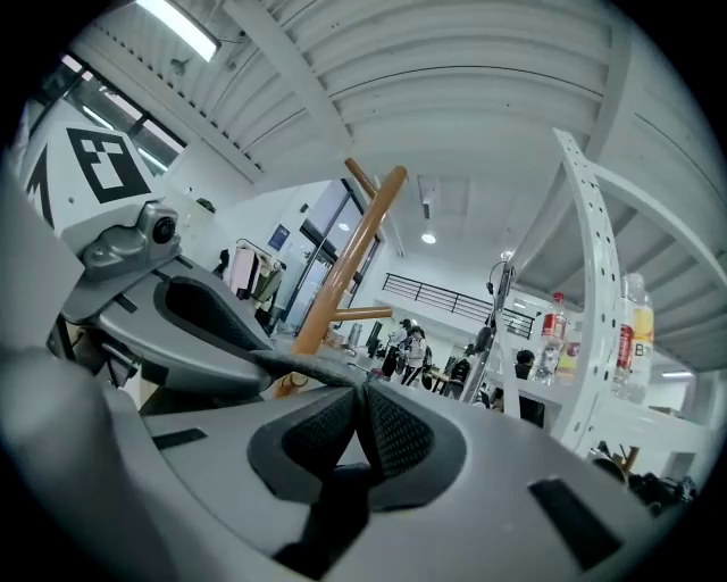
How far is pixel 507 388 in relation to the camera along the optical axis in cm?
28.7

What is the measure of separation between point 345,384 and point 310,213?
13.333 feet

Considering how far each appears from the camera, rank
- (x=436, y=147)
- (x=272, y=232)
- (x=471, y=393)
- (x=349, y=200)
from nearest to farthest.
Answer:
1. (x=471, y=393)
2. (x=436, y=147)
3. (x=272, y=232)
4. (x=349, y=200)

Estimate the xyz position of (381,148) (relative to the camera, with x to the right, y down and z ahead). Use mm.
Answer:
(134, -1179, 1115)

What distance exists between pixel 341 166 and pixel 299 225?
2094mm

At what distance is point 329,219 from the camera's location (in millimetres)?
4130

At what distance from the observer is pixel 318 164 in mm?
1500

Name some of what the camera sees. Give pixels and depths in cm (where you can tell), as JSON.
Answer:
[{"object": "dark strap", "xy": [306, 367], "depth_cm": 10.3}, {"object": "rack", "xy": [347, 264]}]

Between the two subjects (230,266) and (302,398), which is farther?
(230,266)

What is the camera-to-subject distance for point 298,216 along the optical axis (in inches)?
120.61

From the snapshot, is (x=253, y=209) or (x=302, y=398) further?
(x=253, y=209)

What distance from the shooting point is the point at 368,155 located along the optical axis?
1209mm

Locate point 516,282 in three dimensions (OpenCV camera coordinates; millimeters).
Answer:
(662, -57, 599)

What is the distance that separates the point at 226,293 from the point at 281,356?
0.246 ft

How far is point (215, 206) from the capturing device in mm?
1649

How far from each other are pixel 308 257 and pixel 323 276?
78.8cm

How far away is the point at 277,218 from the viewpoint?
105.36 inches

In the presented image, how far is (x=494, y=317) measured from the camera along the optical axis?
1.952 ft
